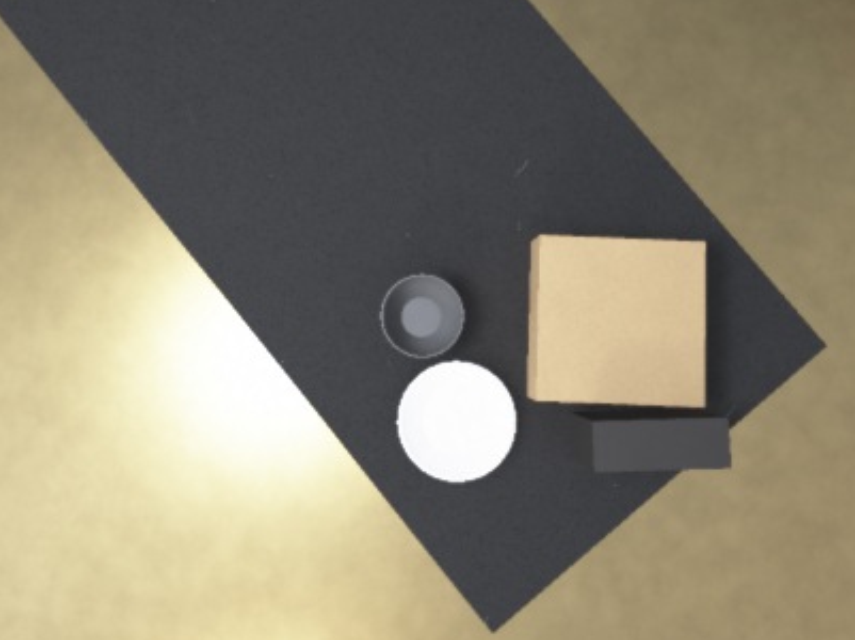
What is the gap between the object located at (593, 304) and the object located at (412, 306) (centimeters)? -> 8.6 centimeters
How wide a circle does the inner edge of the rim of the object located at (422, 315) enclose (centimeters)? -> 9.5 centimeters
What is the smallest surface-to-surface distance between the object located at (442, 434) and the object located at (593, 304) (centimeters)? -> 2.2 centimeters
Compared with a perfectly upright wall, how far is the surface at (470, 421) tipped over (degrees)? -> 90°
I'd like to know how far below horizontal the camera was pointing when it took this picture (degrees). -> 88°
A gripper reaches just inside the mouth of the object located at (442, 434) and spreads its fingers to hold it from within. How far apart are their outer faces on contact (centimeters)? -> 13.5 centimeters
